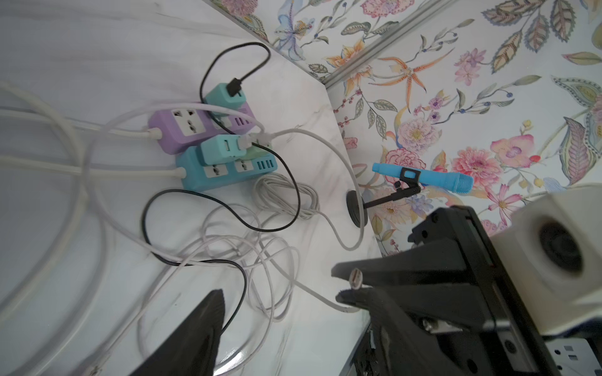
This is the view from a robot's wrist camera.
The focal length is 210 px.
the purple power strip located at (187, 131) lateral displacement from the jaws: 137 millimetres to the left
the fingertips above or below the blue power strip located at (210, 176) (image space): below
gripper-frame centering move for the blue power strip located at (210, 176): 111 millimetres to the left; 25 millimetres down
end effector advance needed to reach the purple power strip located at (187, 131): 198 millimetres
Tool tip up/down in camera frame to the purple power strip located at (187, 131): up
